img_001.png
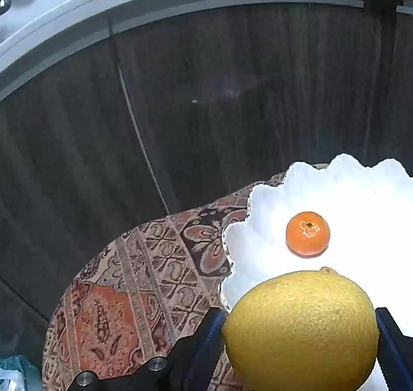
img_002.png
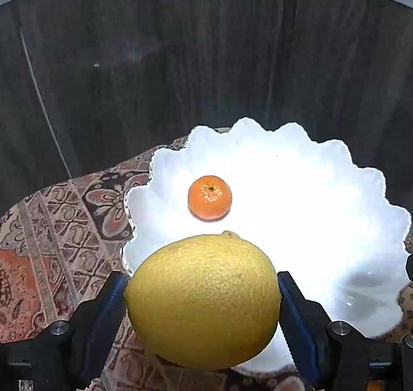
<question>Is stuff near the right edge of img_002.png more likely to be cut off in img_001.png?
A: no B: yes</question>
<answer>B</answer>
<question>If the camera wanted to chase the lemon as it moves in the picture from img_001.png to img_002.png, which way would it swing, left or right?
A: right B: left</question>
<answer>B</answer>
